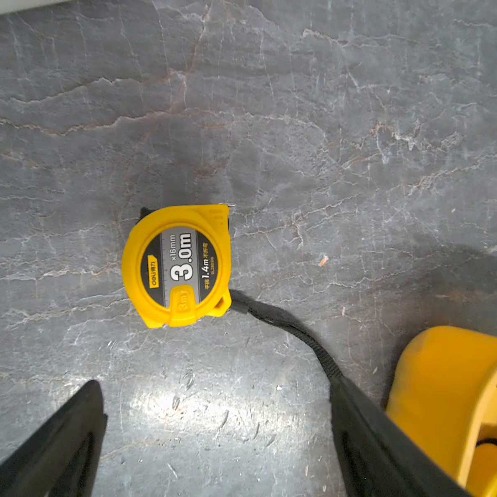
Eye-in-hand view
Question: Can you tell me how I should move the hand, sideways, vertically and forward or back, to get to the glossy yellow tape measure @ 178,249? No need to be exact.
Answer: Left: 18 millimetres / up: 20 millimetres / forward: 63 millimetres

